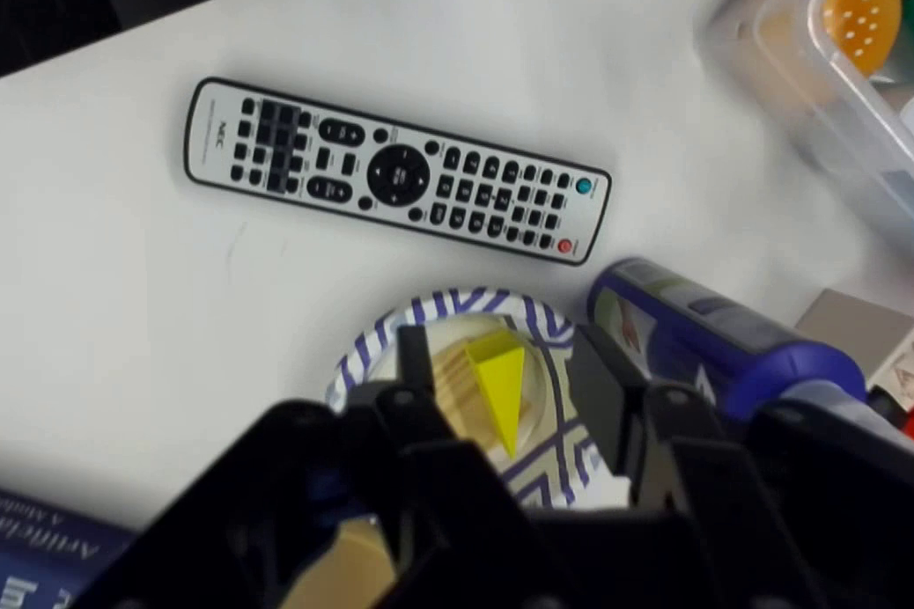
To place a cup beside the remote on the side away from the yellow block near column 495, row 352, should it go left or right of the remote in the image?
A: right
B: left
B
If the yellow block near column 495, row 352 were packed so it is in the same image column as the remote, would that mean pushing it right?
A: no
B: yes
A
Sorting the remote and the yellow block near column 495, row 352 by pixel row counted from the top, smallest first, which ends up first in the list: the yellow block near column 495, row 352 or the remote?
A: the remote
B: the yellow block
A
